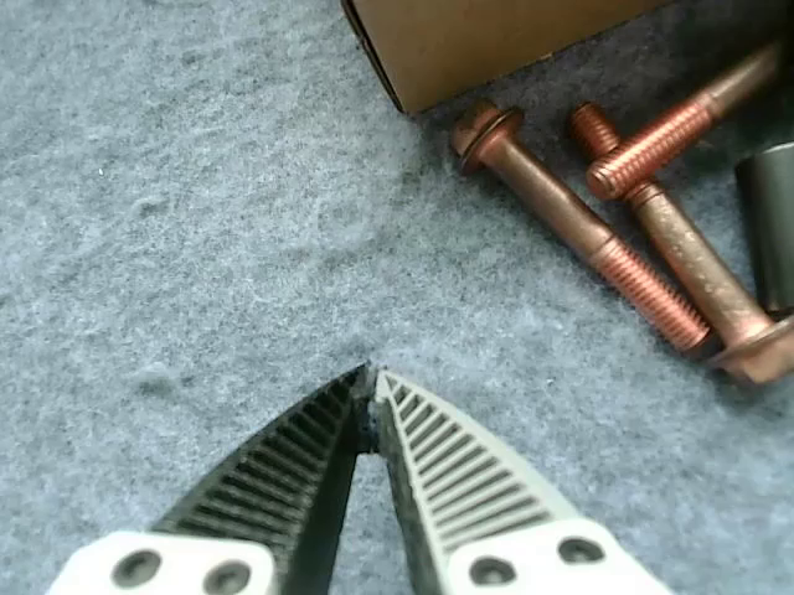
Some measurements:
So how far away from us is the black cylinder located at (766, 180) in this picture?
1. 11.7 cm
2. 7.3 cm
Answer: 1.
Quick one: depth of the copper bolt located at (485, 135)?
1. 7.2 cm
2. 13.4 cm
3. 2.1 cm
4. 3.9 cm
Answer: 2.
